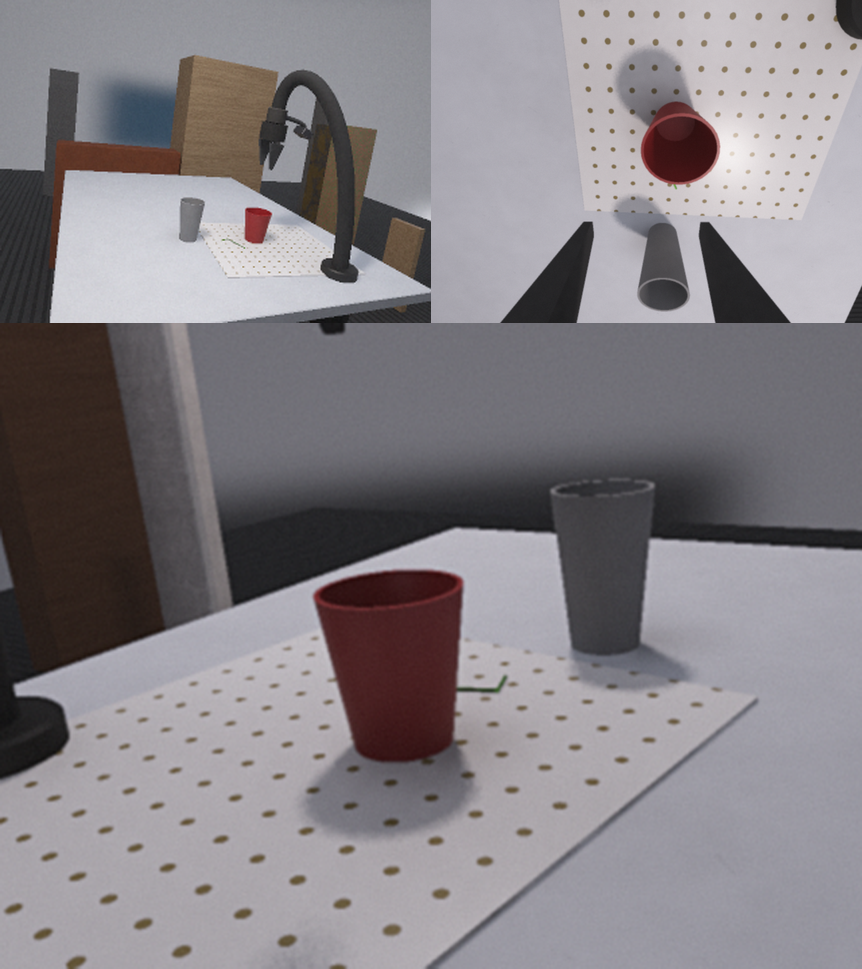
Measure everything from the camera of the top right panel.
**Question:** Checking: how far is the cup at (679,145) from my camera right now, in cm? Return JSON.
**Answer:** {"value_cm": 32.8}

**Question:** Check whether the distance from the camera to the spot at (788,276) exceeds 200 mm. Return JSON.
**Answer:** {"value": true}

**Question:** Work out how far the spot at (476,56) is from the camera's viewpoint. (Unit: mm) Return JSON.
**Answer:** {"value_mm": 306}

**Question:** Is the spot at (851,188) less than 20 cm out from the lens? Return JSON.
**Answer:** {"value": false}

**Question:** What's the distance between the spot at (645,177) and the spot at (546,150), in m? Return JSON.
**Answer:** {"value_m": 0.148}

